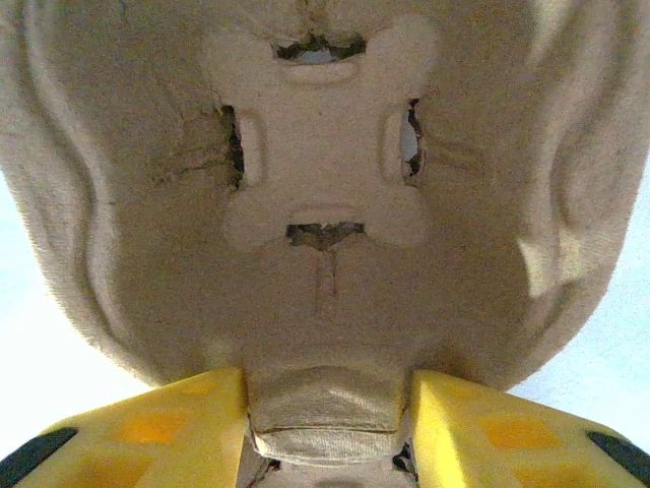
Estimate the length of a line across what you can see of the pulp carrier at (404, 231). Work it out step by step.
Real size ≈ 10.5 cm
Edge pixels: (27, 231), (625, 231)
Size in pixels = 625 - 27 = 598 px
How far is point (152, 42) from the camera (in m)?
0.078
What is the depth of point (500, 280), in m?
0.082
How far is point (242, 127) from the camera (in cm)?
9.8
